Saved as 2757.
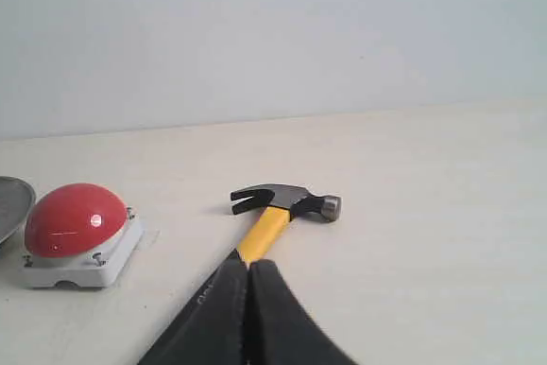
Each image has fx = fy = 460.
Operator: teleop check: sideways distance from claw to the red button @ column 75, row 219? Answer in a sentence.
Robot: In the left-right direction, the red button @ column 75, row 219 is displaced from the claw by 14.6 centimeters left.
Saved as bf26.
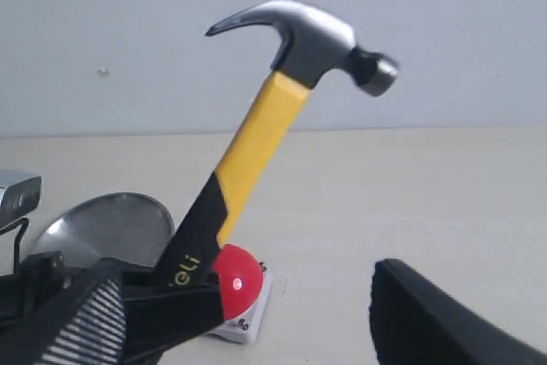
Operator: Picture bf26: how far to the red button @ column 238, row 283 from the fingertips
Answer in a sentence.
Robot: The gap between the jaw tips and the red button @ column 238, row 283 is about 36.7 centimeters.
